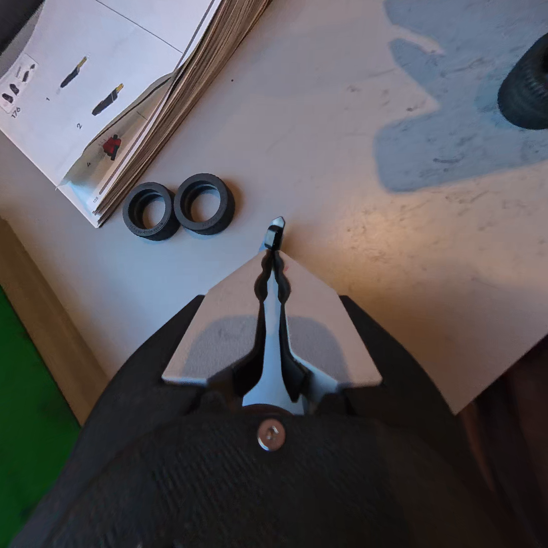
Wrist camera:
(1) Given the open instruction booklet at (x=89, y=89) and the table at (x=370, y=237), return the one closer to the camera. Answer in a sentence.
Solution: Comparing the open instruction booklet at (x=89, y=89) with the table at (x=370, y=237), the nearer to the camera is the table.
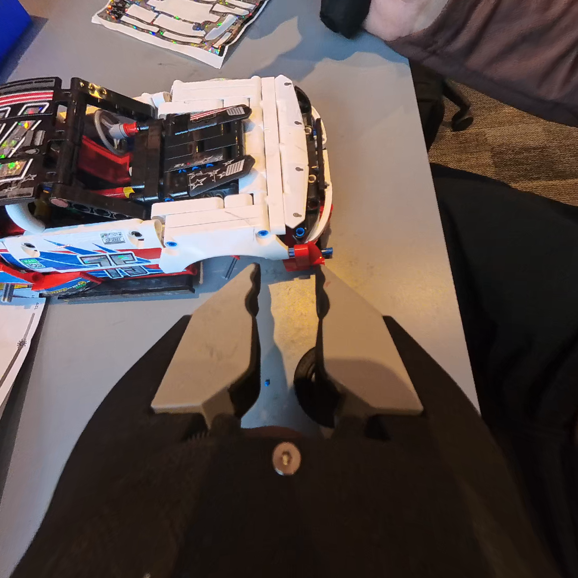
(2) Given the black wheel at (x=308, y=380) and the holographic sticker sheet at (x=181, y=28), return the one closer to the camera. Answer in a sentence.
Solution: Comparing the black wheel at (x=308, y=380) with the holographic sticker sheet at (x=181, y=28), the nearer to the camera is the black wheel.
